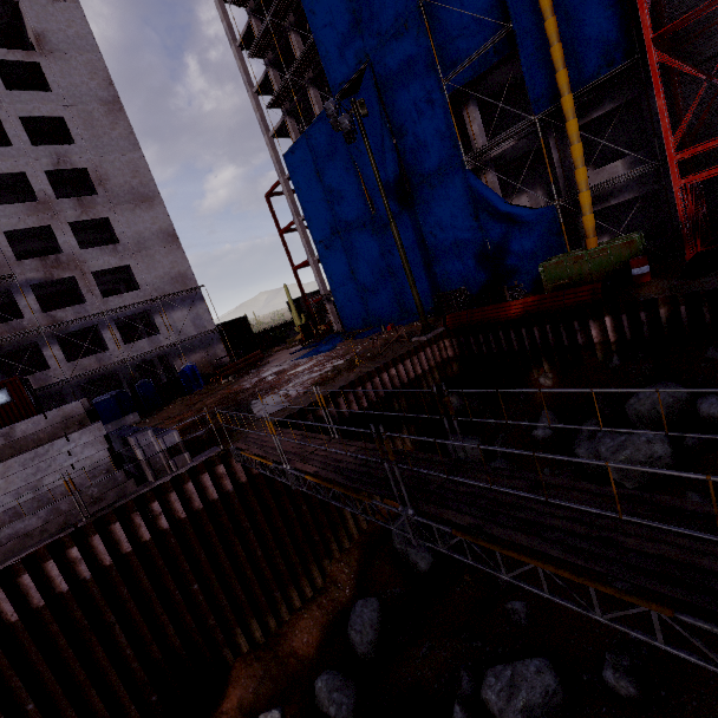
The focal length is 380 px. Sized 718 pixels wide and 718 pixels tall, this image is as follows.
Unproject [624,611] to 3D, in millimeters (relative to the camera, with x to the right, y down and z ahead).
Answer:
(2441, 2321, 3505)

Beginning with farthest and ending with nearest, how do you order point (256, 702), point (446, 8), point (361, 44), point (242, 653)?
point (361, 44) → point (446, 8) → point (242, 653) → point (256, 702)

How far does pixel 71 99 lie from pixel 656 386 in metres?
42.5

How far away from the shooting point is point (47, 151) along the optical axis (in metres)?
28.8

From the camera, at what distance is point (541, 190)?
23.9 metres

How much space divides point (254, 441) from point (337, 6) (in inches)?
1046

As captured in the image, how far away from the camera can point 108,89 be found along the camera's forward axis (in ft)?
103

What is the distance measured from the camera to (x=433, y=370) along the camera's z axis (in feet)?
59.3

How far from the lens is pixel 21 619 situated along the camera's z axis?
890 centimetres

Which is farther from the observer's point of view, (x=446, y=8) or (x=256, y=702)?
(x=446, y=8)

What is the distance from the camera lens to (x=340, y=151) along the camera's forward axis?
88.9ft

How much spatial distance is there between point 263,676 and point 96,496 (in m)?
7.28

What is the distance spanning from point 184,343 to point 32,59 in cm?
2388

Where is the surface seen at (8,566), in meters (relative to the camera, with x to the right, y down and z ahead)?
(-8.33, 4.93, 8.91)

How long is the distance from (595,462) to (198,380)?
3292 cm

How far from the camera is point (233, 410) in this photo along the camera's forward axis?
58.2 ft

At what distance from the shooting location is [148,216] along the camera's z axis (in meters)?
32.6

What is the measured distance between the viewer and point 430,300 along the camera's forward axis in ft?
85.7

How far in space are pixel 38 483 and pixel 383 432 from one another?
998cm

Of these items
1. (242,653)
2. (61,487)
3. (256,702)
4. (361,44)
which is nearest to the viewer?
(61,487)

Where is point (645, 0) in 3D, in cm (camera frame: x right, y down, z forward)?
(976, -1222, 1297)

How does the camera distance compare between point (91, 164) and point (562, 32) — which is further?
point (91, 164)
